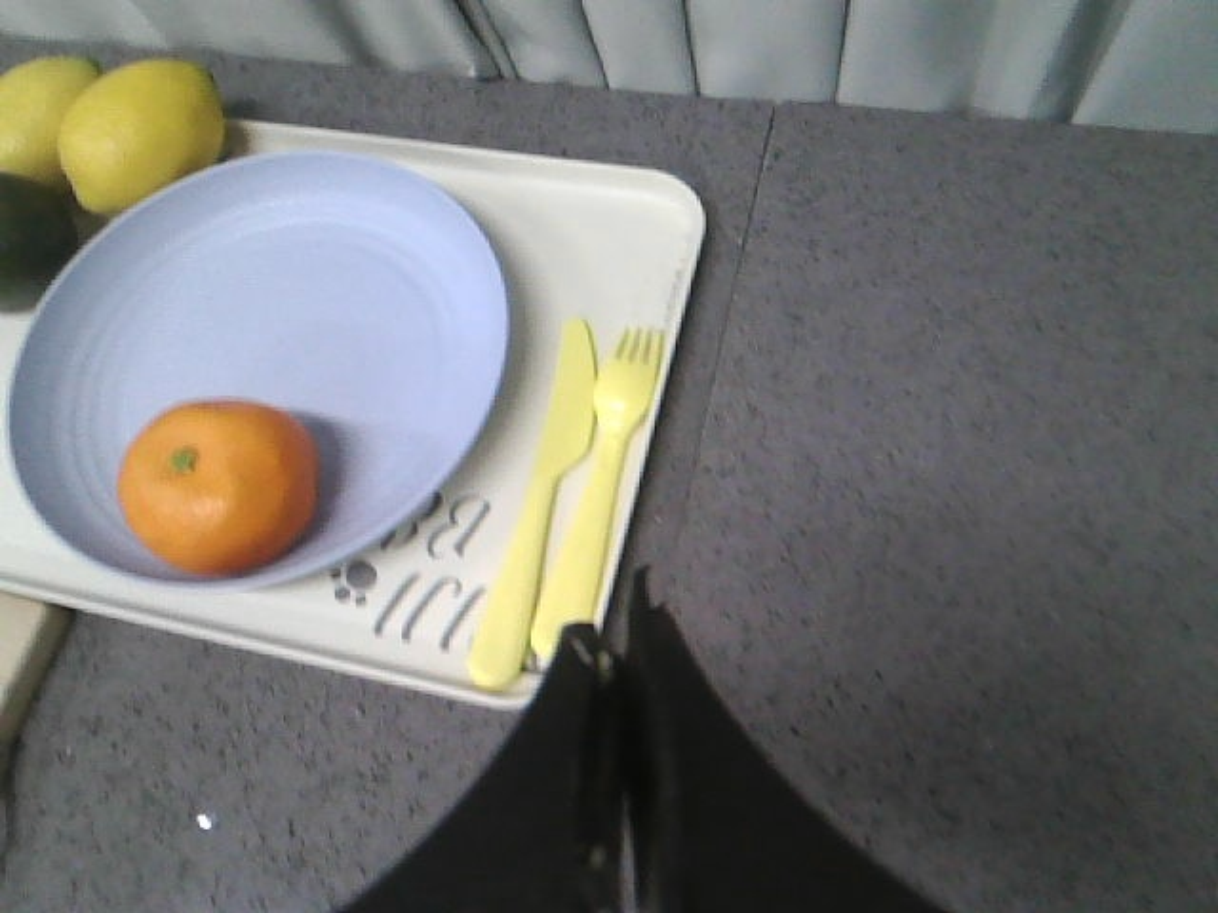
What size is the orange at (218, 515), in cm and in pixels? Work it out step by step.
Actual span ≈ 6.7 cm
Edges: (218, 402), (218, 577)
Span in pixels = 577 - 402 = 175 px
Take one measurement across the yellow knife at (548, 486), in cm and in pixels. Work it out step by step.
Actual span ≈ 16.2 cm
Edges: (490, 688), (593, 334)
Span in pixels = sqrt((593 - 490)^2 + (688 - 334)^2) = 369 px
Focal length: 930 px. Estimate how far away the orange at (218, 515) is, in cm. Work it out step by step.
Distance = focal length * actual span / span in pixels = 930 * 6.7 / 175 = 35.6 cm
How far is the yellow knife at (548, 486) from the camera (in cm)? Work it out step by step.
Distance = focal length * actual span / span in pixels = 930 * 16.2 / 369 = 40.8 cm
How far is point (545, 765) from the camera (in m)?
0.081
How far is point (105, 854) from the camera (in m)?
0.358
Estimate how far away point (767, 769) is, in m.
0.080
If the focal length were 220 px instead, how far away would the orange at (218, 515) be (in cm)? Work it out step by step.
Distance = focal length * actual span / span in pixels = 220 * 6.7 / 175 = 8.4 cm
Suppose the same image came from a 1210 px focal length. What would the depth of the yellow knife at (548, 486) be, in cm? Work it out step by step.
Distance = focal length * actual span / span in pixels = 1210 * 16.2 / 369 = 53.1 cm
